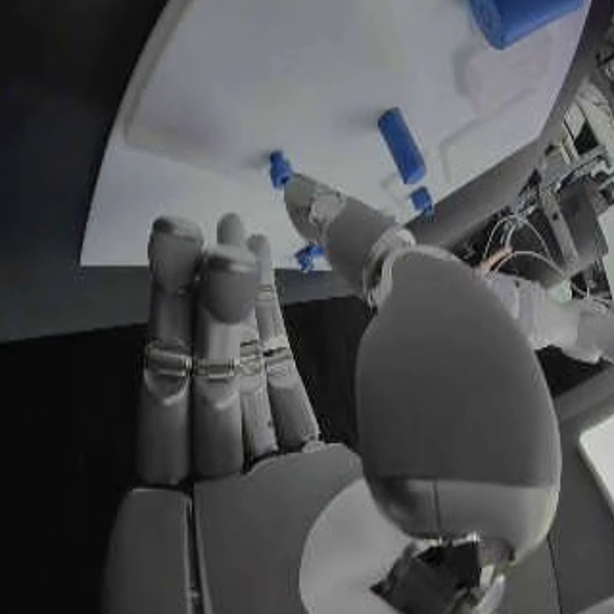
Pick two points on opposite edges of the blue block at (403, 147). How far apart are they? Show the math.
Actual size ≈ 4.2 cm
Opposite edges: (387, 111), (418, 181)
Apparent size = √((418 − 387)² + (181 − 111)²) = 77 px
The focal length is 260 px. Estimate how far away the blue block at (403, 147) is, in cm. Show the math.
Distance from the camera = focal length × actual size ÷ apparent size = 260 × 4.2 ÷ 77 = 14.2 cm
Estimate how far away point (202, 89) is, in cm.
8.6
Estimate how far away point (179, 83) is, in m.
0.079
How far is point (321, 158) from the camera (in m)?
0.169
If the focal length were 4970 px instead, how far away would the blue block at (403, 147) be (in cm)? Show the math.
Distance from the camera = focal length × actual size ÷ apparent size = 4970 × 4.2 ÷ 77 = 271.1 cm
